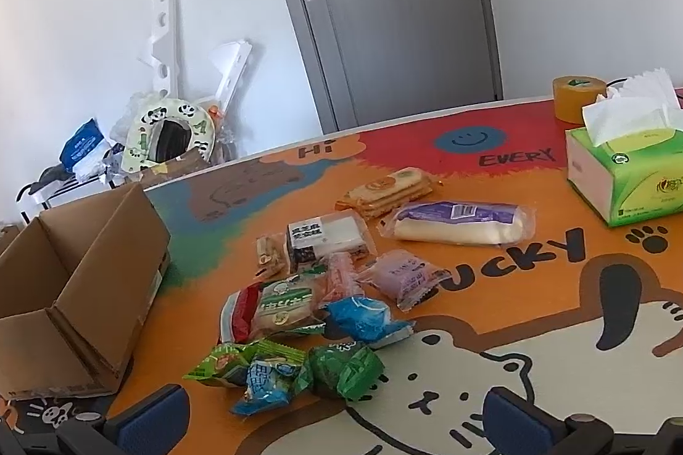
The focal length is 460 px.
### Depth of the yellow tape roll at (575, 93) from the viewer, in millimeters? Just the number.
518

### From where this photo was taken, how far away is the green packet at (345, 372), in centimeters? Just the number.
27.1

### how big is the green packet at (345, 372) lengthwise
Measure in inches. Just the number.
1.9

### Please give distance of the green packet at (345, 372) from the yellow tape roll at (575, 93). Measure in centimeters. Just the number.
50.2

